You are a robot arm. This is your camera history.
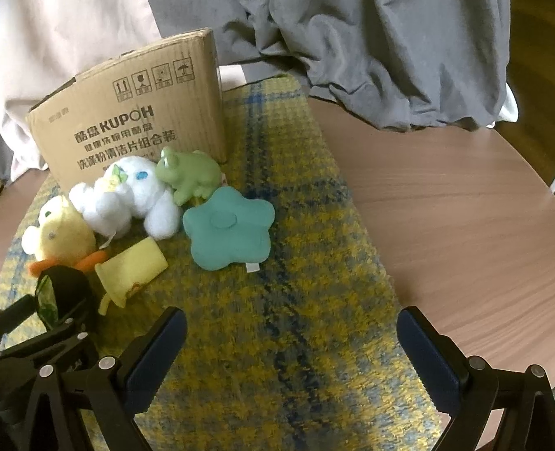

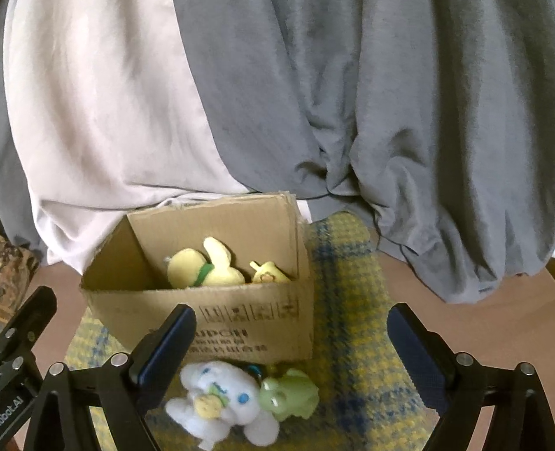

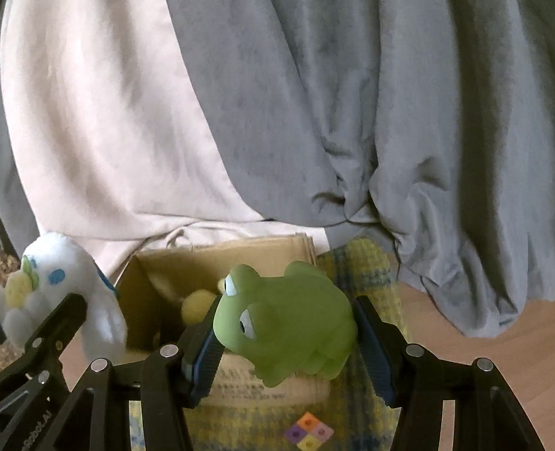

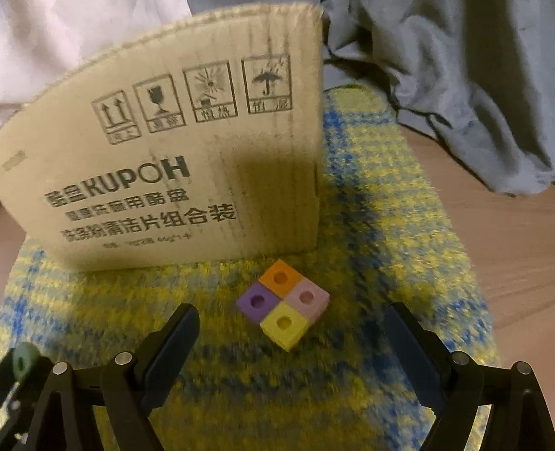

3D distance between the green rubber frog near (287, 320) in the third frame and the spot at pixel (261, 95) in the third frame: 285 mm.
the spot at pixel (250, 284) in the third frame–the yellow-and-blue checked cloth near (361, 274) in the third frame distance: 370 mm.
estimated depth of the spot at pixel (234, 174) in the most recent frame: 117 mm.
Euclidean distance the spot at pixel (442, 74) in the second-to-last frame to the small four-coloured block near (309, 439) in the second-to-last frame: 497 mm.
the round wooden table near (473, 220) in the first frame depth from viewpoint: 220 mm.
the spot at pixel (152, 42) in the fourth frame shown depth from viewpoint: 64 mm.
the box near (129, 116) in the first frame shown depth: 213 mm.
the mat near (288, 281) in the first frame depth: 187 mm.
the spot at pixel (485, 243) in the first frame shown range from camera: 200 mm.
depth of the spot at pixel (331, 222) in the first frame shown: 221 mm.
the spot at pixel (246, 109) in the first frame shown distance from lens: 391 mm.
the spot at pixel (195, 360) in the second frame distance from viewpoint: 259 mm.
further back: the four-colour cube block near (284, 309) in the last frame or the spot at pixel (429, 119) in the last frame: The spot at pixel (429, 119) in the last frame.
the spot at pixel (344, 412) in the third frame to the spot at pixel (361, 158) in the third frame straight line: 346 mm.
